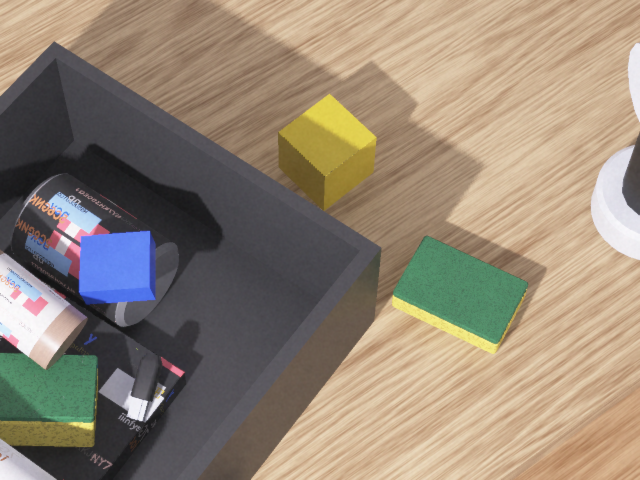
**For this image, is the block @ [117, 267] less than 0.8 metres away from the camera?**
No.

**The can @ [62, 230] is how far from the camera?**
1.2 metres.

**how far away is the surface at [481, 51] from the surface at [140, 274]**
0.4 metres.

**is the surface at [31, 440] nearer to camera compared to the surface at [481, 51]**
Yes.

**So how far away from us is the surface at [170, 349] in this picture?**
1.2 metres.

